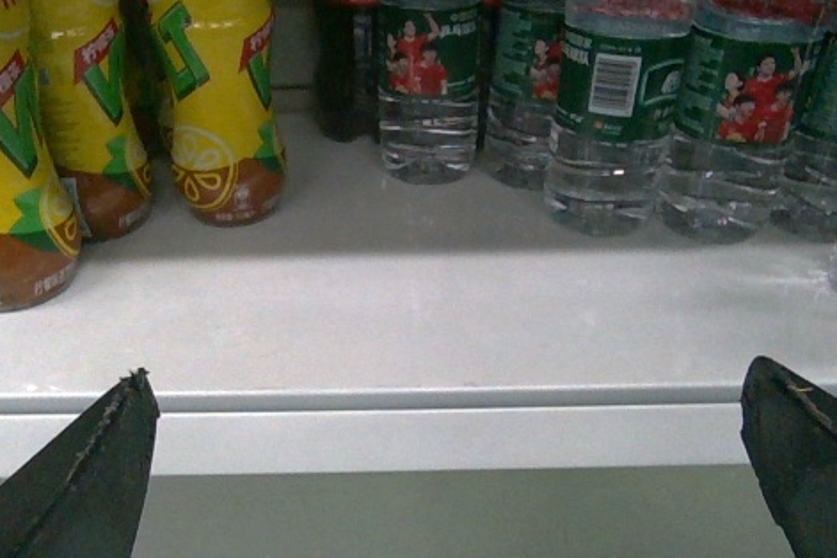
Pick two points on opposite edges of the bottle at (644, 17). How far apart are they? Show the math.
Real span ≈ 6.2 cm
Opposite edges: (566, 4), (690, 26)
Span in pixels = √((690 − 566)² + (26 − 4)²) = 126 px
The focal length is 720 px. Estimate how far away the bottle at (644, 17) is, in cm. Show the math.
Distance from the camera = focal length × real span ÷ span in pixels = 720 × 6.2 ÷ 126 = 35.4 cm
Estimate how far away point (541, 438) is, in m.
0.31
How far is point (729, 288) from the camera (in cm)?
36.8
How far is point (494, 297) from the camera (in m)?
0.36
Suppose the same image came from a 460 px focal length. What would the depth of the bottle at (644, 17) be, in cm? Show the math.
Distance from the camera = focal length × real span ÷ span in pixels = 460 × 6.2 ÷ 126 = 22.6 cm
